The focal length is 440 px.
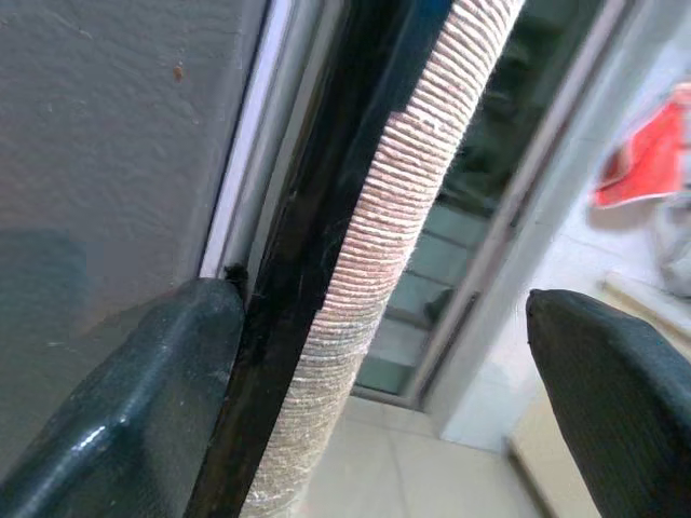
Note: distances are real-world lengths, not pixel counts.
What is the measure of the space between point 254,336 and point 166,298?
0.062 ft

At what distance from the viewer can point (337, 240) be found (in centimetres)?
8.3

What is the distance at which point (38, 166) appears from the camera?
0.083 m

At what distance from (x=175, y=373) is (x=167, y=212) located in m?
0.040

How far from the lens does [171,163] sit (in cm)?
8.8

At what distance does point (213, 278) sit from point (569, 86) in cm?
126.7

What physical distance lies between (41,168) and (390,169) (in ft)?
0.218

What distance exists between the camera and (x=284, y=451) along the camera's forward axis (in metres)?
0.105

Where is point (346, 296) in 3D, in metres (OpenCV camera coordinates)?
(-0.001, 0.007, 0.091)

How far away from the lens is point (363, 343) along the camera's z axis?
10.2 centimetres

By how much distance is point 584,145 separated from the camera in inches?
42.52

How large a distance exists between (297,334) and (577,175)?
1.170 m

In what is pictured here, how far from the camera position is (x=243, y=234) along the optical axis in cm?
9.0

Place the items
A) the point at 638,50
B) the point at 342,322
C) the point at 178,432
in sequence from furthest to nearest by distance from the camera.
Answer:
the point at 638,50 → the point at 342,322 → the point at 178,432

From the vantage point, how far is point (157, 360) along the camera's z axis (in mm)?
64

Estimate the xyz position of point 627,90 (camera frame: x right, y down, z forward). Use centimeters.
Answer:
(64.9, -39.6, 101.4)

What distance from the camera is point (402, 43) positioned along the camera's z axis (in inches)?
2.77

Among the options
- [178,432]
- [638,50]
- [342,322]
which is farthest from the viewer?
[638,50]

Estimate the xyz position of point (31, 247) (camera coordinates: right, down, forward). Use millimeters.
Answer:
(-65, -3, 89)

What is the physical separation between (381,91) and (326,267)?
3.3 cm

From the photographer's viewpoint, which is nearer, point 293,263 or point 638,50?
point 293,263

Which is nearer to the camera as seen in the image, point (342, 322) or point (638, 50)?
point (342, 322)
